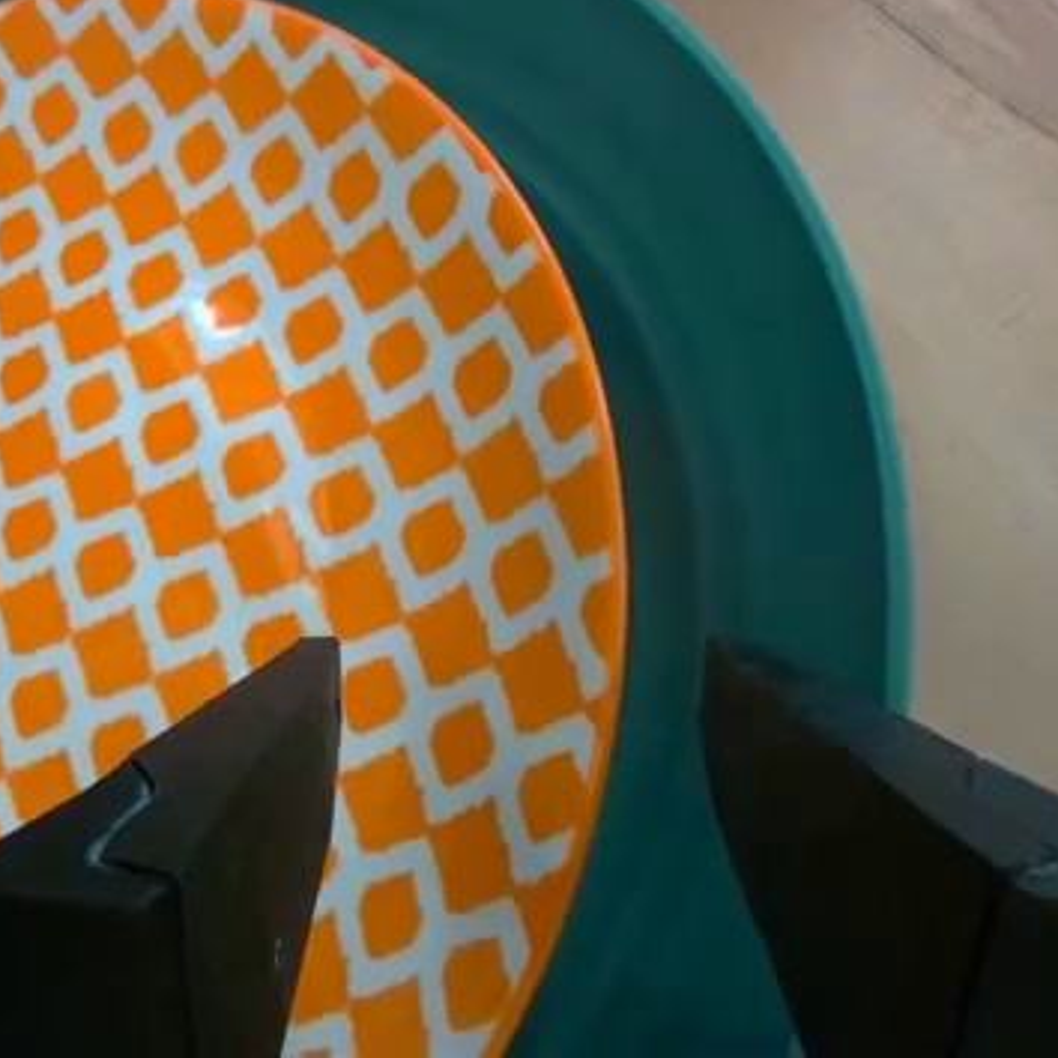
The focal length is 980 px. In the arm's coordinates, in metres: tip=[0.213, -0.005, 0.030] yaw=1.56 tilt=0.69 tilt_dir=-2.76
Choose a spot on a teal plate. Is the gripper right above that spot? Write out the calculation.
Teal plate: pixel (617, 118)
Going straight down, the gripper lands at: (607, 698)
Gap right in the image ~ 0.007 m
Gap up in the image ~ 0.086 m
Image right, in the arm's axes = (cos(yaw), sin(yaw)) = (cos(1.56), sin(1.56)) = (0.011, 1.000)
Image up, in the arm's axes = (-sin(yaw), cos(yaw)) = (-1.000, 0.011)
Move = gap right * image right + gap up * image up = 0.007 * (0.011, 1.000) + 0.086 * (-1.000, 0.011) = (-0.086, 0.008) m
New position = tip + move = (0.213, -0.005) + (-0.086, 0.008) = (0.127, 0.003) m
Length of the move = sqrt((-0.086)**2 + 0.008**2) = 0.086 m
Lined up (within 0.02 m)? 0.086 >= 0.02, so no
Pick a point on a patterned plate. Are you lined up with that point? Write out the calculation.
Patterned plate: pixel (124, 249)
Going straight down, the gripper lands at: (607, 698)
Gap right in the image ~ -0.083 m
Gap up in the image ~ 0.080 m
Image right, in the arm's axes = (cos(yaw), sin(yaw)) = (cos(1.56), sin(1.56)) = (0.011, 1.000)
Image up, in the arm's axes = (-sin(yaw), cos(yaw)) = (-1.000, 0.011)
Move = gap right * image right + gap up * image up = -0.083 * (0.011, 1.000) + 0.080 * (-1.000, 0.011) = (-0.081, -0.082) m
New position = tip + move = (0.213, -0.005) + (-0.081, -0.082) = (0.132, -0.087) m
Length of the move = sqrt((-0.081)**2 + (-0.082)**2) = 0.115 m
Lined up (within 0.02 m)? 0.115 >= 0.02, so no
